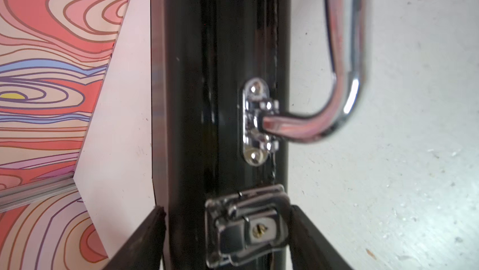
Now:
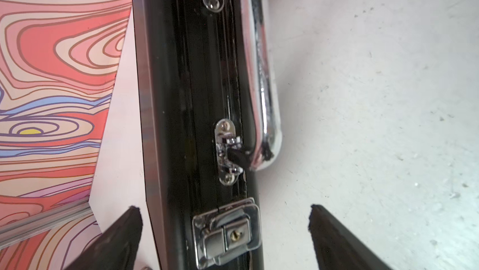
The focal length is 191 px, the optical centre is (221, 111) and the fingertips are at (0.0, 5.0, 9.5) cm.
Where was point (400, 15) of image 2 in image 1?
[460, 7]
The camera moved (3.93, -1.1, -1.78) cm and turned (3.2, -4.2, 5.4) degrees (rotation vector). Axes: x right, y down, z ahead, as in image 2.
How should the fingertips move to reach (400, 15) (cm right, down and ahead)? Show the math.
Match in image 1: (460, 7)
Lens distortion: small
Without the rotation = (460, 7) rotated by (-3.2, 4.2, -5.4) degrees = (479, -13)
Disparity in x = 479 - 400 = 79 px
Pixels from centre = 479 - 221 = 258 px
Depth = (focal length × move right - pixels from centre × move ahead) / disparity = (191 × 3.93 - 258 × (-1.78)) / 79 = (750.63 - (-459.24)) / 79 = 1209.87 / 79 = 15.3 cm
Right of the camera ≈ 14.5 cm
Down from the camera ≈ -7.2 cm
Offset = (right, down, depth) - fingertips = (14.5, -7.2, 15.3) - (0.0, 5.0, 9.5) = (14.5, -12.2, 5.8) cm
Would the fingertips close on that exact spot? no
